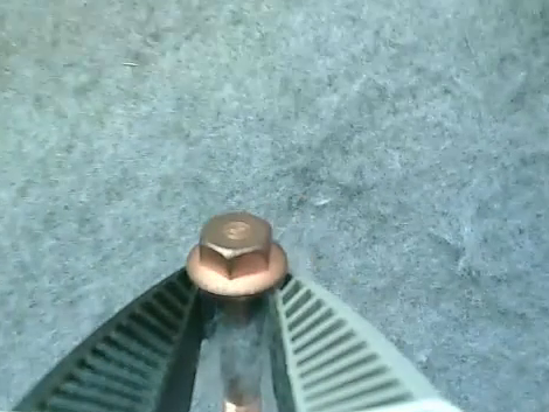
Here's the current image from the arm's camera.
(1) Depth-wise, pixel x=131, y=405 or pixel x=181, y=167: which comes first?
Solution: Pixel x=131, y=405 is closer to the camera.
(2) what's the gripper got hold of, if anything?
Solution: a copper-coloured flanged hex bolt
(3) Estimate the true distance between pixel x=207, y=253 and the bolt near x=238, y=251. Measure in centimeters.
Solution: That's roughly 0.7 cm.
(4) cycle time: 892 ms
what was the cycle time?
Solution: 892 ms
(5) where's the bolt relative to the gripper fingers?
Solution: The bolt is between the two ribbed gripper fingers.
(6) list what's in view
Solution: copper-coloured hex bolt, two ribbed gripper fingers, grey mottled surface
